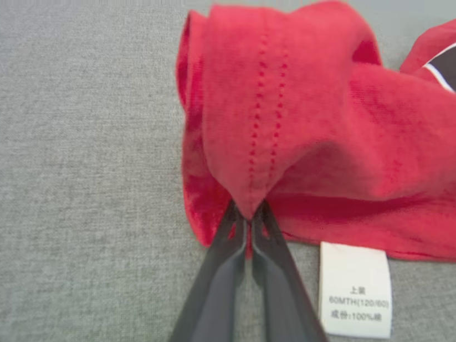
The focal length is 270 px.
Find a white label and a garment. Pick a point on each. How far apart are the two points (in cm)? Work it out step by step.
White label: pixel (354, 276), depth ≈ 10.1 cm
Garment: pixel (424, 162), depth ≈ 8.7 cm
Difference in the image plane ≈ 4.5 cm
Depth difference = 10.1 - 8.7 = 1.4 cm
Straight-line distance = √(difference in the image plane² + depth difference²) = √(4.5² + 1.4²) = 4.7 cm
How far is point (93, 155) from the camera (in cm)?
12.0
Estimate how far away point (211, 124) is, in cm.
6.8
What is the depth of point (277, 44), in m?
0.063
